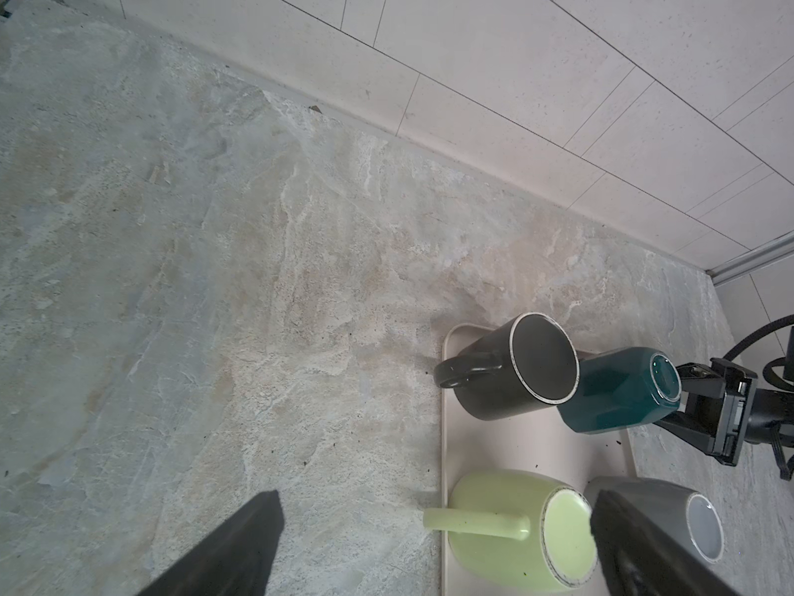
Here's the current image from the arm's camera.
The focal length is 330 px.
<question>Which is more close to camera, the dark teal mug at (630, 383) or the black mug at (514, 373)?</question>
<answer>Should be the black mug.</answer>
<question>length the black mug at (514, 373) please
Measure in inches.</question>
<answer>4.8 in.</answer>
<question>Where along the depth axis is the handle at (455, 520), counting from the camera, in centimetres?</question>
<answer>Roughly 24.7 cm.</answer>
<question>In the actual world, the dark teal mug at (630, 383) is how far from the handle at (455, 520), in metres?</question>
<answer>Estimated: 0.226 m.</answer>
